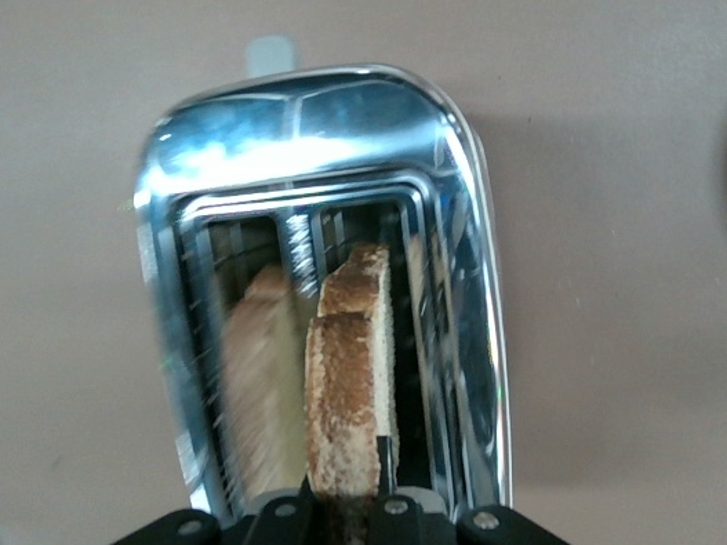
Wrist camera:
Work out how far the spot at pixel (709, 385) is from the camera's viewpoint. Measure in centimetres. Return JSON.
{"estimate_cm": 36.7}
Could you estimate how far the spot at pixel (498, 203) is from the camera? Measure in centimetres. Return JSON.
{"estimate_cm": 37.5}
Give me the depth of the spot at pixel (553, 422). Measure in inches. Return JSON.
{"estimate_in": 15.6}
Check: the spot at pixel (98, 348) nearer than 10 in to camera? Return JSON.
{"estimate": false}
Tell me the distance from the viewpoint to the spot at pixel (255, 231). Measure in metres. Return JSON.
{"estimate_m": 0.233}
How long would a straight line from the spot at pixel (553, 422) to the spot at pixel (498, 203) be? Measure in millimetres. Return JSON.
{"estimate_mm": 171}
